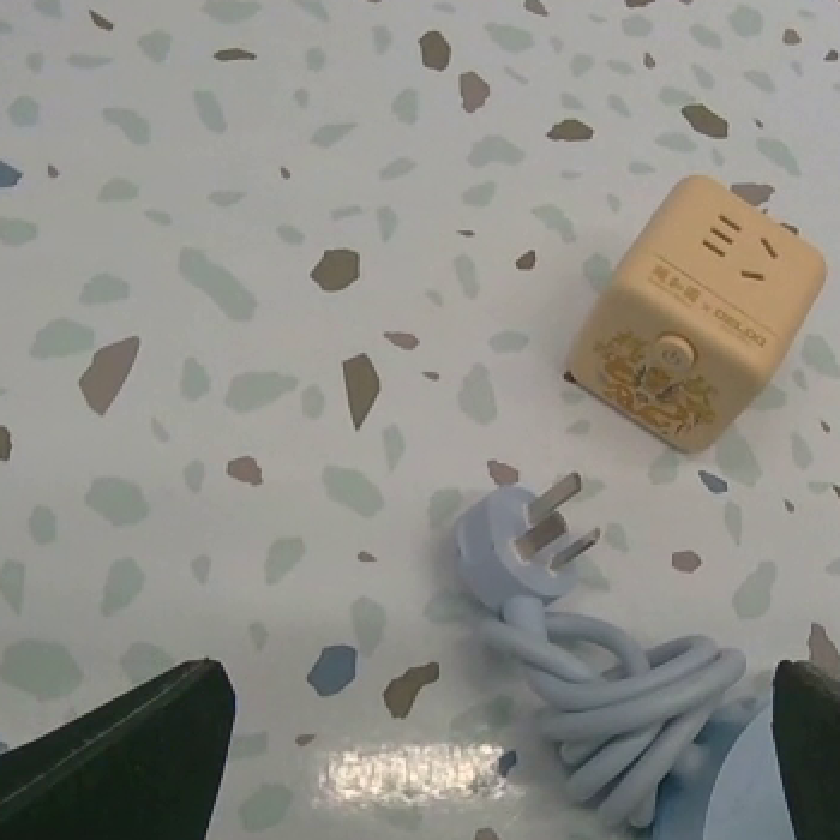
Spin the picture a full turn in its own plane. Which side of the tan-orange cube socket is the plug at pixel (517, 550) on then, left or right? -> left
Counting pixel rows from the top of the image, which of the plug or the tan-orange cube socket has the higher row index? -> the plug
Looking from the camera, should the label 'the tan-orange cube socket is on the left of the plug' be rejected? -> yes
